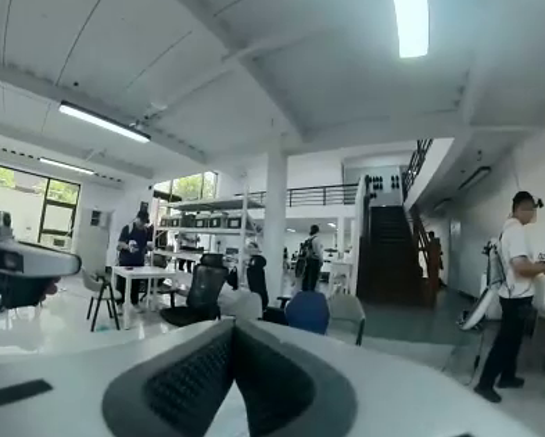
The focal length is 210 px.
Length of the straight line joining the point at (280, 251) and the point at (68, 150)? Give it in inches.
As the crow flies, the point at (280, 251) to the point at (68, 150) is 170.9 inches.
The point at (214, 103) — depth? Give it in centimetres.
Along the camera's viewing axis, the point at (214, 103) is 225.7 centimetres out.
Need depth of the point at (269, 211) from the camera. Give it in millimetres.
The depth of the point at (269, 211) is 2919 millimetres.
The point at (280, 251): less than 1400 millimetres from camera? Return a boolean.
False
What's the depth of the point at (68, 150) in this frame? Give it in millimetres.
From the viewpoint of this photo, the point at (68, 150) is 2765 millimetres away.
